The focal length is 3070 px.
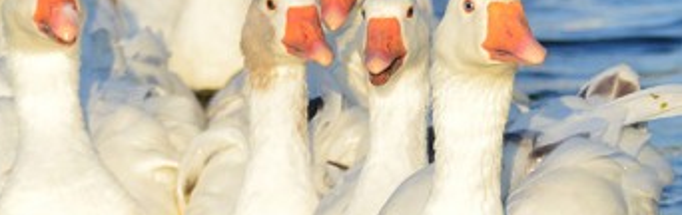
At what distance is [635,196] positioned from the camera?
10348 millimetres

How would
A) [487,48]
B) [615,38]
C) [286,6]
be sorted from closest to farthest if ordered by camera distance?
1. [487,48]
2. [286,6]
3. [615,38]

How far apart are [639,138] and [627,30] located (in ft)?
17.4

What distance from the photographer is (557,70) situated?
16.0 m

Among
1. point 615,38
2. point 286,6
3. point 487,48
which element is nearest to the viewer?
point 487,48

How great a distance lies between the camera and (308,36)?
445 inches

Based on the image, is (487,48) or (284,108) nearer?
(487,48)

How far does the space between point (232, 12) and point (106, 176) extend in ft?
12.1

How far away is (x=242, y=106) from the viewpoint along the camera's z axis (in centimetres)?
1283

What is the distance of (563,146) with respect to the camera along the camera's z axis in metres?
10.6

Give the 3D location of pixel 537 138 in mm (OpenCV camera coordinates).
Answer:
(730, 115, 11395)

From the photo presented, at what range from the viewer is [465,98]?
32.1 feet

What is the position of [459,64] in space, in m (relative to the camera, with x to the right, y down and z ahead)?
(0.37, -0.14, 9.69)

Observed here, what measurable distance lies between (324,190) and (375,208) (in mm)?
1105

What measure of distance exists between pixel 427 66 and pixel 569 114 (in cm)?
62

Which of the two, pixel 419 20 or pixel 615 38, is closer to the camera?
pixel 419 20

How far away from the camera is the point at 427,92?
11.3 m

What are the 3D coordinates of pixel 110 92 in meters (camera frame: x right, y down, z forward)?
(-1.00, -0.06, 13.29)

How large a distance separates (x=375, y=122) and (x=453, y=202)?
1.38 metres

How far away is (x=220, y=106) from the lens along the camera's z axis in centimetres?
1301

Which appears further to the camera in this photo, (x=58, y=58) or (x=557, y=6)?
(x=557, y=6)

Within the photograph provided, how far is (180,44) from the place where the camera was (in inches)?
613

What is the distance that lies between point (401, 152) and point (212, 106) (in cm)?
230
